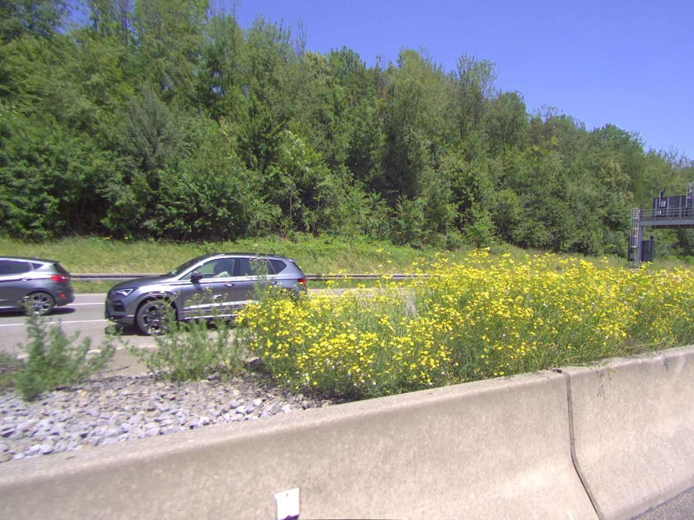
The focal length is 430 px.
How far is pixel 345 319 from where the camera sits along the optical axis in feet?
10.5

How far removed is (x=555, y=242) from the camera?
50628 millimetres

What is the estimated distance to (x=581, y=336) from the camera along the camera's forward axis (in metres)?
3.06

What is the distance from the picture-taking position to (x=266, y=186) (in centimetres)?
3243

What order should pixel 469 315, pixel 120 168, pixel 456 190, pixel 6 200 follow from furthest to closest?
pixel 456 190, pixel 120 168, pixel 6 200, pixel 469 315

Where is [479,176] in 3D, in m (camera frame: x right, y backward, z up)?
(14.27, -46.01, 8.71)

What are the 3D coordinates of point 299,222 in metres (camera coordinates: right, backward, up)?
(-4.11, -36.81, 3.09)

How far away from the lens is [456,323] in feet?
8.97

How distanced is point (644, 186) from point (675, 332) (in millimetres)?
75207

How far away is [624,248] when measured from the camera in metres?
50.8

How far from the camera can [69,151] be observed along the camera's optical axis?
24021 mm

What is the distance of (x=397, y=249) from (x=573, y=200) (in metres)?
30.0

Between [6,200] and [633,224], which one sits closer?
[6,200]

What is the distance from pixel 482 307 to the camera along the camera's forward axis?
106 inches

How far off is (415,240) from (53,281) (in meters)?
31.2

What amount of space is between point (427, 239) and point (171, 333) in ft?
111

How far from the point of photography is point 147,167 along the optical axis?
26.9 meters

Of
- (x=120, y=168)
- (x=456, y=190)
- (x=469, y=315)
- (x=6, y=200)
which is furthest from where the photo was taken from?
(x=456, y=190)

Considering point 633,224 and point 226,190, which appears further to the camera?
point 633,224

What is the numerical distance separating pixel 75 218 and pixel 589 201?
58777mm

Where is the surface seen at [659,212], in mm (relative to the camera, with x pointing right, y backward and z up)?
(35388, -47840, 5228)

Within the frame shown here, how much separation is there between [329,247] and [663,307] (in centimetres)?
2642
